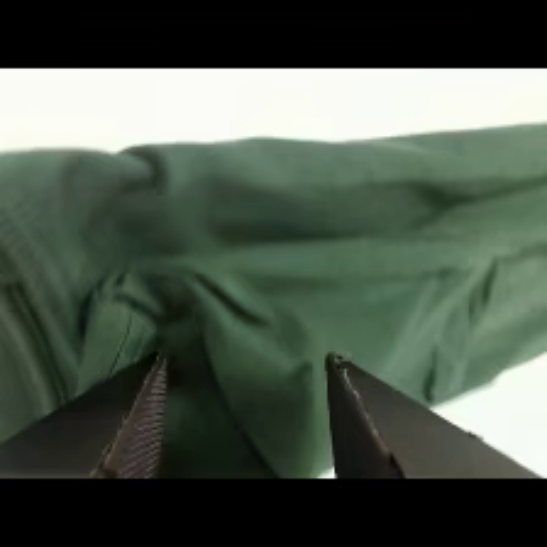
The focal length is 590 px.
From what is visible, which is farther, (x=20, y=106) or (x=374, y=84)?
(x=374, y=84)

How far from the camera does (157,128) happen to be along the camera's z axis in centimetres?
18.9

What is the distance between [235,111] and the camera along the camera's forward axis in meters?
0.203

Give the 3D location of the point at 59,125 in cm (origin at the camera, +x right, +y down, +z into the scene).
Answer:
(-5.7, -4.6, 17.2)

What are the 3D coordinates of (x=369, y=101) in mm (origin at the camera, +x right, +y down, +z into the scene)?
(46, -73, 237)

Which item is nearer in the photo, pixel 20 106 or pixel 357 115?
pixel 20 106

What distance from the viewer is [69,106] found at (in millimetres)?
171

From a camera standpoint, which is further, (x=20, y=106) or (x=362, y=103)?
(x=362, y=103)

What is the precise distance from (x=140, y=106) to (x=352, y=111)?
0.299 ft

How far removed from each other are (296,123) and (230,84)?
3.3cm

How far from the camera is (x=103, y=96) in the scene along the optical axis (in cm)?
17.6

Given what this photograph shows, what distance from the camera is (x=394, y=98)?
0.244m

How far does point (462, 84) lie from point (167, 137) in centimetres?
14.9

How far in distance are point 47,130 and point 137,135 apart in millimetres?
28

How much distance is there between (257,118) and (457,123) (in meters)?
0.114

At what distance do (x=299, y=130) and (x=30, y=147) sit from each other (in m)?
0.099

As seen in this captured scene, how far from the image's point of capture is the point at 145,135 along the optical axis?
18.8 cm

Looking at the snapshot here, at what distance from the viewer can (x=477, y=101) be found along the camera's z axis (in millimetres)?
275

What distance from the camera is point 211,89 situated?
7.68 inches

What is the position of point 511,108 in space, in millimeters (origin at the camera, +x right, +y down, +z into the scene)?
(128, -87, 292)

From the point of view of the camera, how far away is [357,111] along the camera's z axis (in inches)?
9.26
